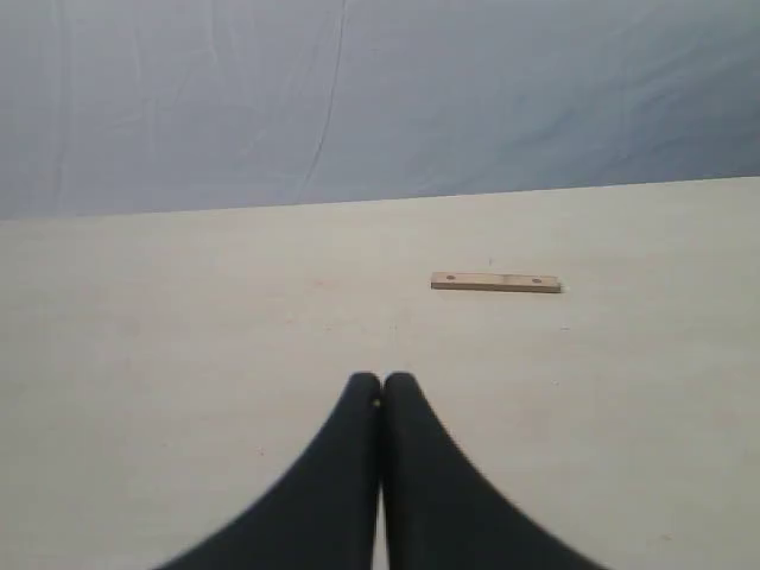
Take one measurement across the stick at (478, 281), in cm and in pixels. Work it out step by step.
True span ~ 11.5 cm
Edges: (430, 280), (560, 284)
Apparent span = sqrt((560 - 430)**2 + (284 - 280)**2) = 130 px
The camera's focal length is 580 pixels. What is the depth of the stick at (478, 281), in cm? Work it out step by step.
Depth = focal length * true span / apparent span = 580 * 11.5 / 130 = 51.3 cm
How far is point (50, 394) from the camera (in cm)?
42.3
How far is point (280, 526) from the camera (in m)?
0.066
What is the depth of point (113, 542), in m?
0.315
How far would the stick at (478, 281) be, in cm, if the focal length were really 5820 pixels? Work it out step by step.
Depth = focal length * true span / apparent span = 5820 * 11.5 / 130 = 514.8 cm
